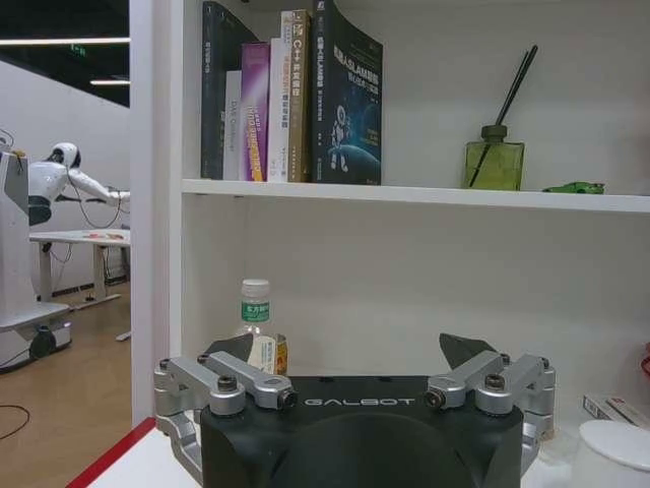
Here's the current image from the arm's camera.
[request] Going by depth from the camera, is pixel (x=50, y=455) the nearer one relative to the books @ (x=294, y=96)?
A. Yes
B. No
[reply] B
